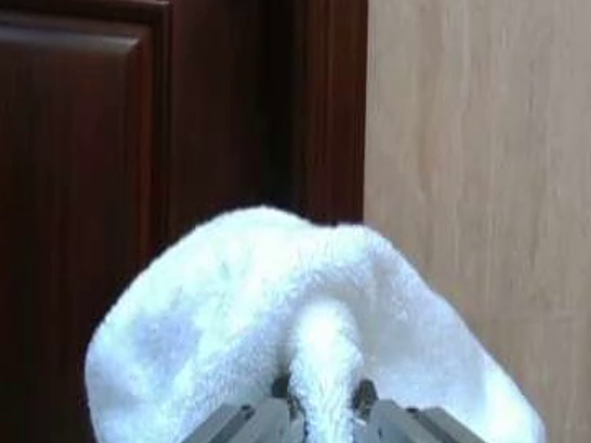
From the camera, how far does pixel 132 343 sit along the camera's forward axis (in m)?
0.248

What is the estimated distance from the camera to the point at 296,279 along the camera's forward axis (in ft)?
0.668

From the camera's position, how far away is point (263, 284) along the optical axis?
206mm

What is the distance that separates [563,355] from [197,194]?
0.493 meters

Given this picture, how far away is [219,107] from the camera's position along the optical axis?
0.642m

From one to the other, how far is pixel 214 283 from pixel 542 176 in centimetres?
56.4

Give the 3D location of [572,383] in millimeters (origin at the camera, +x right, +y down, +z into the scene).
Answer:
(363, 159, 704)

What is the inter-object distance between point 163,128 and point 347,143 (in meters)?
0.218

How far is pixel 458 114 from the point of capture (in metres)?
0.631

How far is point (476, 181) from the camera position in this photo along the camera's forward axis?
25.33 inches

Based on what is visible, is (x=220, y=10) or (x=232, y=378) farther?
(x=220, y=10)

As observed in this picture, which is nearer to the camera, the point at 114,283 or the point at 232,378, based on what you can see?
the point at 232,378

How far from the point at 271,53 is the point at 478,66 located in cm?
24.6

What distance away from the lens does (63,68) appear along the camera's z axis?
589 millimetres

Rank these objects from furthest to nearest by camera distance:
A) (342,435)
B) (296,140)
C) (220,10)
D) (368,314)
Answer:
(220,10) > (296,140) > (368,314) > (342,435)

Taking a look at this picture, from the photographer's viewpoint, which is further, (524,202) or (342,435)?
(524,202)

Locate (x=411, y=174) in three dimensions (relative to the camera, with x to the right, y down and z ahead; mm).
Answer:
(133, -41, 613)

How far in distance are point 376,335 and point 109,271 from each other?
0.467m

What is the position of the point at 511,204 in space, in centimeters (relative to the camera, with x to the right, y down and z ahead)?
(26.6, -1.7, 66.1)

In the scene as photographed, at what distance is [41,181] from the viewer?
59.0cm

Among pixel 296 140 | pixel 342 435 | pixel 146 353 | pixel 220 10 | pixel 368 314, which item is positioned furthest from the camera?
pixel 220 10

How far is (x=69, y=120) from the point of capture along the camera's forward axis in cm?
59.5

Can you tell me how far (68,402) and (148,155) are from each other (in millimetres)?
232
